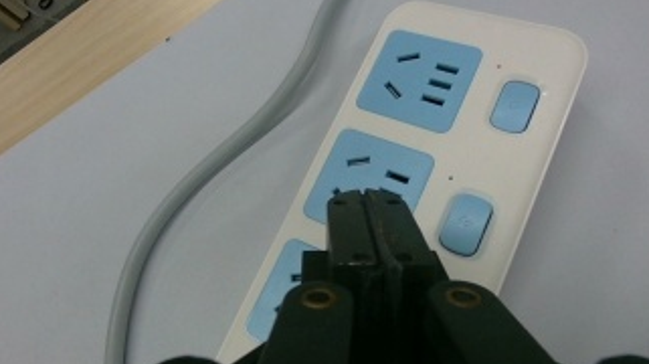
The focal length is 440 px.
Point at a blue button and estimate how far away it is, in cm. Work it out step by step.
Position in the image: (464, 223)
Endpoints: (453, 252), (476, 196)
Size in pixels = sqrt((476 - 453)^2 + (252 - 196)^2) = 61 px
True size ≈ 1.8 cm
Distance from the camera = focal length * true size / size in pixels = 440 * 1.8 / 61 = 13.0 cm
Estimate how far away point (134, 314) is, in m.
0.186
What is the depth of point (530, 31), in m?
0.146
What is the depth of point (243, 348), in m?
0.138
